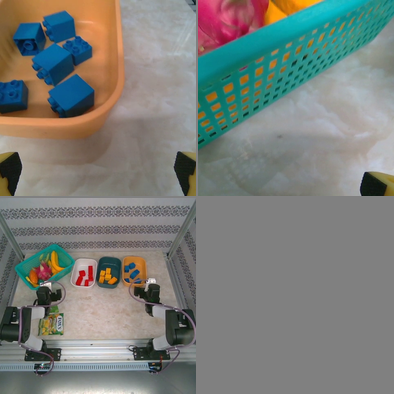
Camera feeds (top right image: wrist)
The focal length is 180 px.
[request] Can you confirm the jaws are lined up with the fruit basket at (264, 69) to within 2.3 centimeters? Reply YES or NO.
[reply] NO
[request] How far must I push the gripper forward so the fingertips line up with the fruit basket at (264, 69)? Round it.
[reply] It's 4 centimeters.
